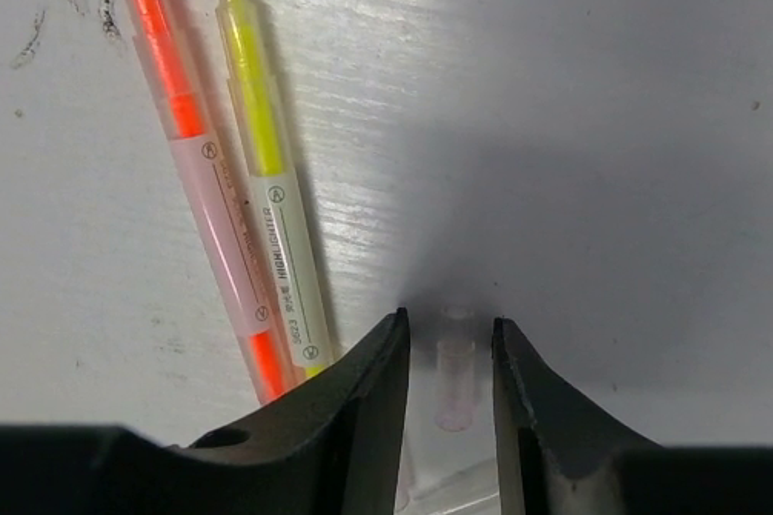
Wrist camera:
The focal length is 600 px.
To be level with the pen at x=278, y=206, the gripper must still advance 1.3 cm.
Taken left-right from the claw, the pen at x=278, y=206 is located 3.9 cm left.
